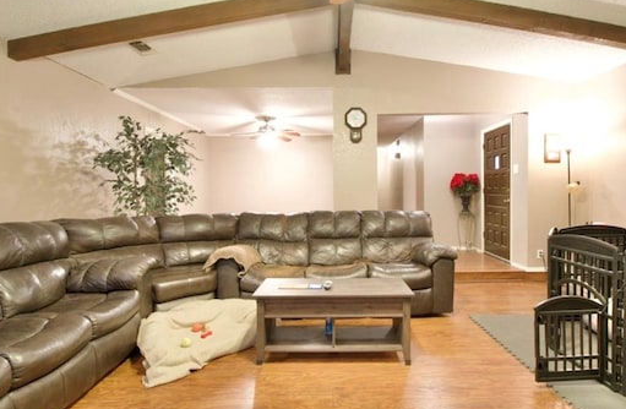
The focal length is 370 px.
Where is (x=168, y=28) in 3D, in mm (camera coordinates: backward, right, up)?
(-3429, -1326, 1624)

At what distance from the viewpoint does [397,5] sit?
3414mm

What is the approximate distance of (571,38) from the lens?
3373mm

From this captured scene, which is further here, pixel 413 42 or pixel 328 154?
pixel 328 154

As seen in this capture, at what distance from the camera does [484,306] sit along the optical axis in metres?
3.80

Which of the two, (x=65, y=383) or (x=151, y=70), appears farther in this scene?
(x=151, y=70)

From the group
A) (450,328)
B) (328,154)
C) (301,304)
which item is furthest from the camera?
(328,154)

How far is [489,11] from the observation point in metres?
3.30

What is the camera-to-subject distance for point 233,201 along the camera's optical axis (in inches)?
328

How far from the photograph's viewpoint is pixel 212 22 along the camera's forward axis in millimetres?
3419

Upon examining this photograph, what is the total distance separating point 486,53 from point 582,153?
1866mm

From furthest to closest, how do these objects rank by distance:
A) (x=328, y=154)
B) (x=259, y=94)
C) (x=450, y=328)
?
(x=328, y=154), (x=259, y=94), (x=450, y=328)

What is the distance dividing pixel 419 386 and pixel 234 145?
22.5 feet

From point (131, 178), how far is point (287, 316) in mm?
3396

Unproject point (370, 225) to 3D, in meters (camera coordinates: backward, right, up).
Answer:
(-4.17, 0.66, -0.24)

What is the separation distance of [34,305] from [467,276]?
4.42 meters

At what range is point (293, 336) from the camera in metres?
2.90

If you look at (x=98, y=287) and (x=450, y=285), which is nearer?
(x=98, y=287)

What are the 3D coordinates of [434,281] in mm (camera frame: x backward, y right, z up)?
(-3492, 1166, -731)

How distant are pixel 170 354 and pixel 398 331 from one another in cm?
164

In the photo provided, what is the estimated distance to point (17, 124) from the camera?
338 cm

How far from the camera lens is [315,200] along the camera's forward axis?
8.31 meters

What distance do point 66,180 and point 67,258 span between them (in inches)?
53.4
